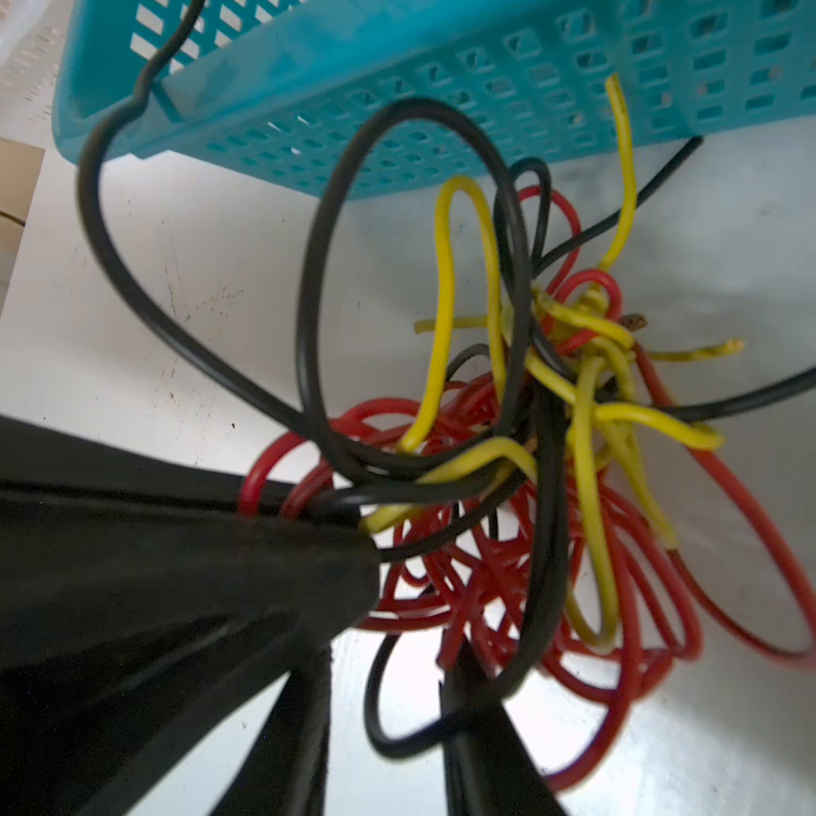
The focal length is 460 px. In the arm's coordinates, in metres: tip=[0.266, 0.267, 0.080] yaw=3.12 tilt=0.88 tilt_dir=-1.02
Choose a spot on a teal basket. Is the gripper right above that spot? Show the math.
Teal basket: at (285, 72)
Going straight down, the gripper lands at: (498, 603)
Error right in the picture ≈ -0.004 m
Error up in the picture ≈ 0.113 m
Picture right, in the arm's axes = (cos(yaw), sin(yaw)) = (cos(3.12), sin(3.12)) = (-1.000, 0.022)
Picture up, in the arm's axes = (-sin(yaw), cos(yaw)) = (-0.022, -1.000)
Move = error right · picture right + error up · picture up = -0.004 · (-1.000, 0.022) + 0.113 · (-0.022, -1.000) = (0.002, -0.113) m
New position = tip + move = (0.266, 0.267) + (0.002, -0.113) = (0.268, 0.154) m
Length of the move = √(0.002² + (-0.113)²) = 0.113 m
Lined up (within 0.02 m)? 0.113 ≥ 0.02, so no
